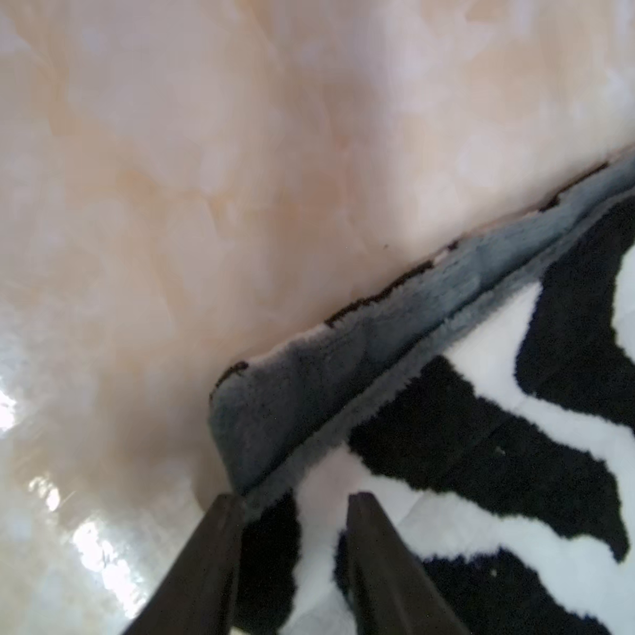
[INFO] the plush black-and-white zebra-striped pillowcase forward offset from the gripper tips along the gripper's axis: 4.4 cm.
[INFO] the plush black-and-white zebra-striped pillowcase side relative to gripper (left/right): Right.
